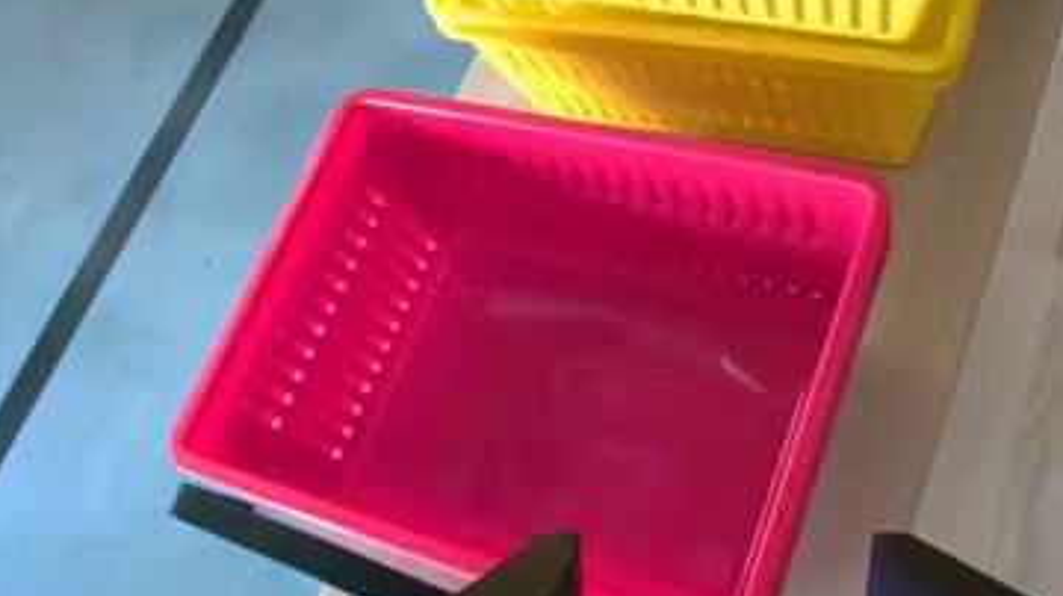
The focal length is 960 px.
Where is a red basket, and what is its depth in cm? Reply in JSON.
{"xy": [562, 379], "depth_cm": 28.7}
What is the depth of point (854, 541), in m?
0.259
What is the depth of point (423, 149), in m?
0.279
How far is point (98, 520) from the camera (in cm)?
146.9
